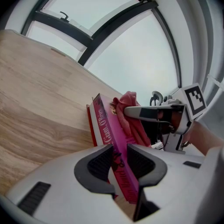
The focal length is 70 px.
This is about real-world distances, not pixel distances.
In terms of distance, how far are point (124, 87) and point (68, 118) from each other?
0.975 meters

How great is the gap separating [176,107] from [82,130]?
0.209 m

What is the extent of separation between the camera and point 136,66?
0.756 meters

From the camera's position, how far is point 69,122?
0.132 metres

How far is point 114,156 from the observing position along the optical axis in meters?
0.096

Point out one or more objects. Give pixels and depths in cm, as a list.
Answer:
- cover (118, 133): 11.7 cm

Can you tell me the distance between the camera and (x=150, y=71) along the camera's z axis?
2.640 feet

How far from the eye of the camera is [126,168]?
78mm

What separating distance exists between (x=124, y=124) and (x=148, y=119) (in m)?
0.052

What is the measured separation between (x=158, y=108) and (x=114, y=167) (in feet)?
0.436

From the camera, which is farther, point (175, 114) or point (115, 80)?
point (115, 80)

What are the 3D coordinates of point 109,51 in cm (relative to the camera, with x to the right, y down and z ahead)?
(-4.8, -68.8, 60.3)

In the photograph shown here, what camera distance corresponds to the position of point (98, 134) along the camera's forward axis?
0.455ft

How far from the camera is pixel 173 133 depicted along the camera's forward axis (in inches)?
4.12

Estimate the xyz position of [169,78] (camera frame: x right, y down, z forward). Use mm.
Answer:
(1072, -642, 900)

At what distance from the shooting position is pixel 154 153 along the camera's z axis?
66mm

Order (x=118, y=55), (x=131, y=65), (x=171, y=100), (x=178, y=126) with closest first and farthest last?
(x=178, y=126)
(x=171, y=100)
(x=118, y=55)
(x=131, y=65)

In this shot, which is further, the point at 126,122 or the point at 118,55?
the point at 118,55
